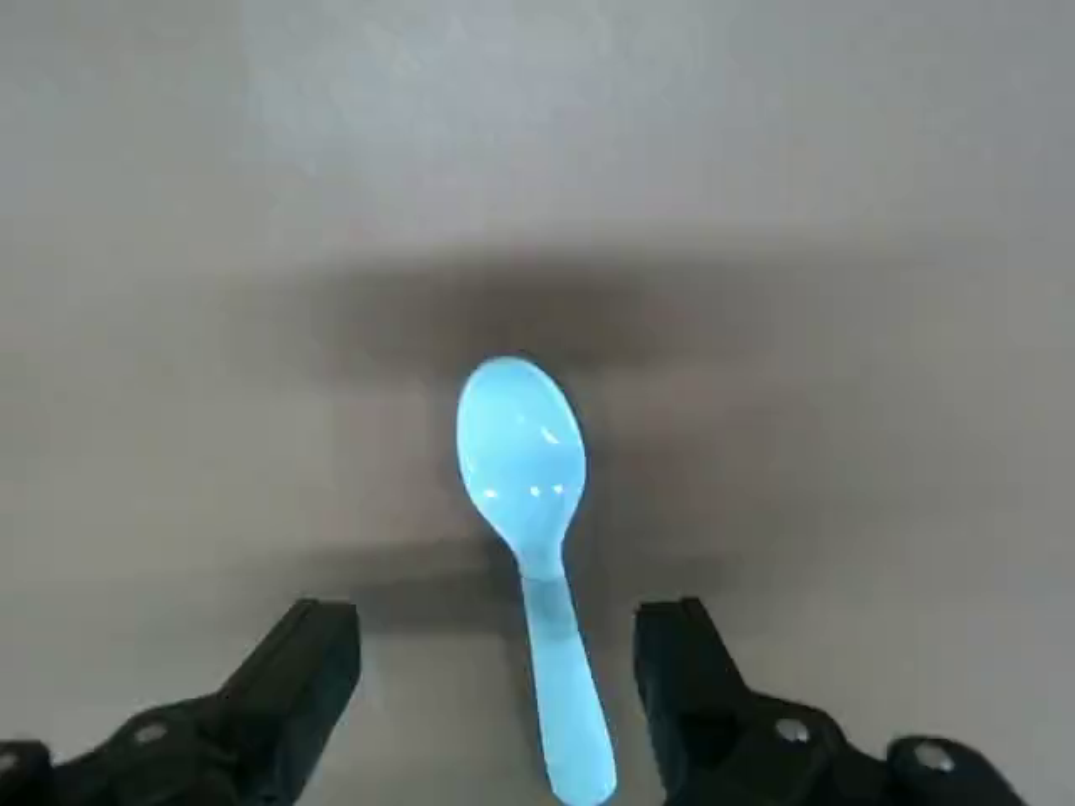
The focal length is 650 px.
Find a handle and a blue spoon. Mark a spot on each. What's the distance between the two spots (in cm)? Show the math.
Handle: at (576, 746), depth ~ 19.7 cm
Blue spoon: at (521, 445), depth ~ 16.1 cm
Gap in the image plane ~ 9.5 cm
Depth gap = 19.7 - 16.1 = 3.6 cm
Distance = sqrt(gap in the image plane**2 + depth gap**2) = sqrt(9.5**2 + 3.6**2) = 10.2 cm
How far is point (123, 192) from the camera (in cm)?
15.2
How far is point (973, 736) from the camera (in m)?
0.20
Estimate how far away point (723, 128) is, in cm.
14.5
